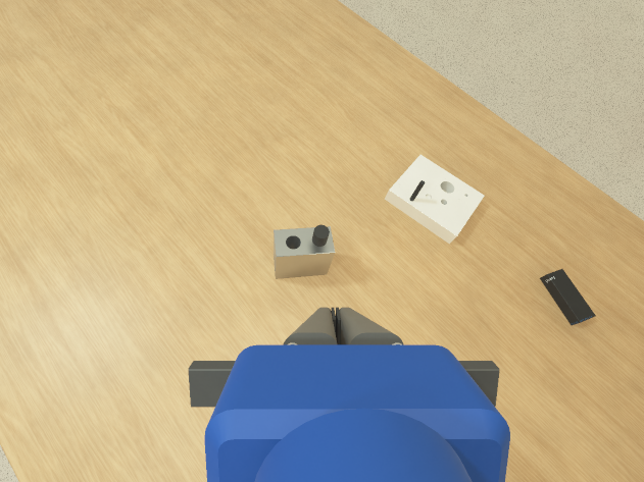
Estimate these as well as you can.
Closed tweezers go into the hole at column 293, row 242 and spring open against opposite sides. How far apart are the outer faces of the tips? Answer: Around 1.9 cm
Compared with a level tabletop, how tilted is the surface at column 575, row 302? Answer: Around 1°
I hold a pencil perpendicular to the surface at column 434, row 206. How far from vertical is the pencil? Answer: Around 0°
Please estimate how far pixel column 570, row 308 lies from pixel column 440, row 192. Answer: Around 24.4 cm
